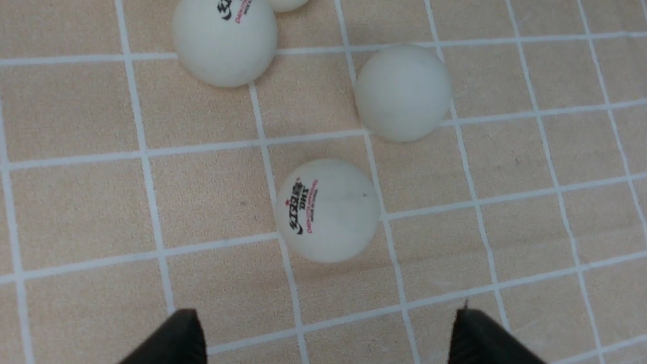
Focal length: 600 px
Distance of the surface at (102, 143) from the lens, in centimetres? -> 22.2 cm
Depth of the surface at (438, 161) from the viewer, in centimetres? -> 27.2 cm
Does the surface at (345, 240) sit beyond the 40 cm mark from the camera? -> No
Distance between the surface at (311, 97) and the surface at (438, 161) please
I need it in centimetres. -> 6.5 cm
